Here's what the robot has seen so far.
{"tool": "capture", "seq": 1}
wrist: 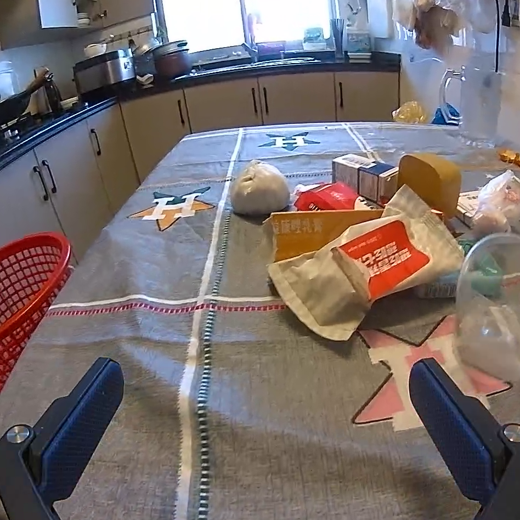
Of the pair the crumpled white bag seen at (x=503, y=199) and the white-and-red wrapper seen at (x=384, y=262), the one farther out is the crumpled white bag.
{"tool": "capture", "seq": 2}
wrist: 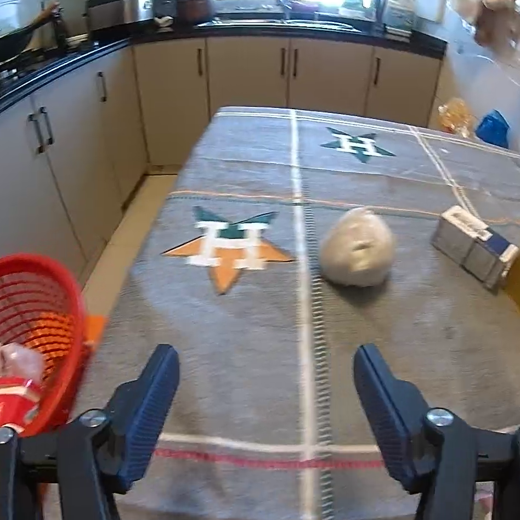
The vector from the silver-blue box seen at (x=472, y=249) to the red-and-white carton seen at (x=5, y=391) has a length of 43.3 cm.
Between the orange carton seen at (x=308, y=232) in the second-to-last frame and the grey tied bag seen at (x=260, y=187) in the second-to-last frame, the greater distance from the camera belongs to the grey tied bag.
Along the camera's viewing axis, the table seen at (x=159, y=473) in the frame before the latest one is 13.8 cm out.
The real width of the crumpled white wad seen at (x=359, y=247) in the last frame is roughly 5.6 cm.
